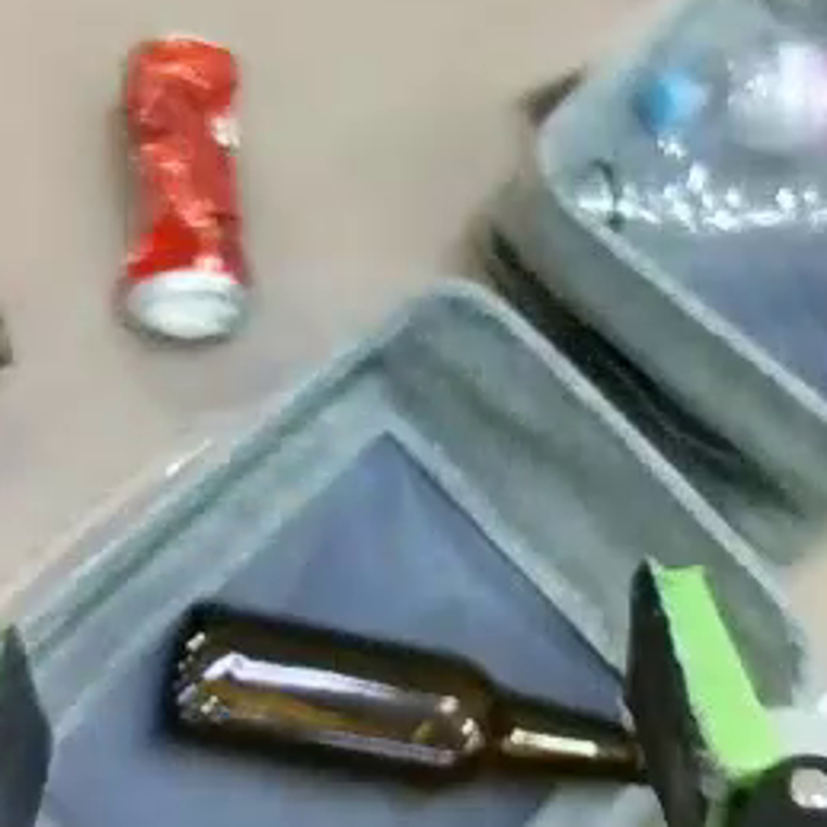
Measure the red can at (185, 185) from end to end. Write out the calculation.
Actual size: about 13.4 cm
Endpoints: (185, 36), (185, 343)
Size in the image = 343 - 36 = 307 px
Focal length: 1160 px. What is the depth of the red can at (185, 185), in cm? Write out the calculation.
Distance = focal length * actual size / size in the image = 1160 * 13.4 / 307 = 50.6 cm
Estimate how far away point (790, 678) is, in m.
0.396
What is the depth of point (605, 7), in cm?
61.6
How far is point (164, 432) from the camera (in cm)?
47.1
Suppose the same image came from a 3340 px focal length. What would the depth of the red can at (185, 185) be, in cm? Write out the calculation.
Distance = focal length * actual size / size in the image = 3340 * 13.4 / 307 = 145.8 cm
